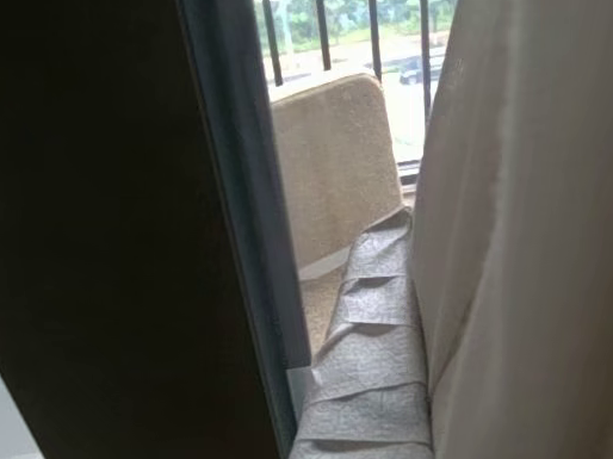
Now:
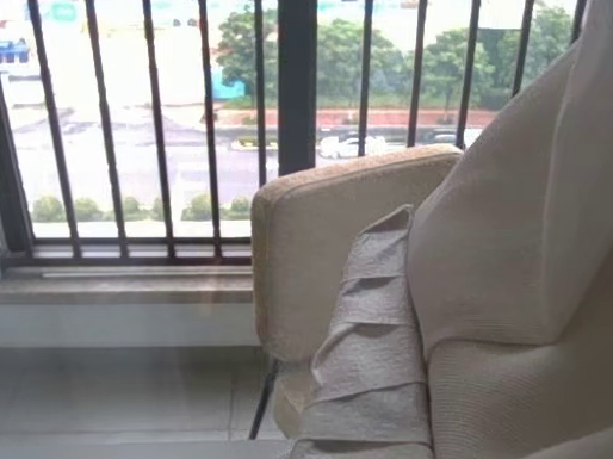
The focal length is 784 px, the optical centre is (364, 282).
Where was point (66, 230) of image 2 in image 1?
hidden
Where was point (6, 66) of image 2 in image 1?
out of view
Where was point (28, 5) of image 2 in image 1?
out of view
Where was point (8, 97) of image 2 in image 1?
out of view
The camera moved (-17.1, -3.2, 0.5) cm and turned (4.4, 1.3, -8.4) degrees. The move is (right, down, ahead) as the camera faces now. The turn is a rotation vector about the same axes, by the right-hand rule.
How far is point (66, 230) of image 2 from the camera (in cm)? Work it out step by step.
Same point in image 1: hidden, so can't triangulate
Estimated depth ≈ 183.8 cm
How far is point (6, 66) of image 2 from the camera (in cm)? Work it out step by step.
Same point in image 1: out of view, so can't triangulate
Estimated depth ≈ 158.4 cm
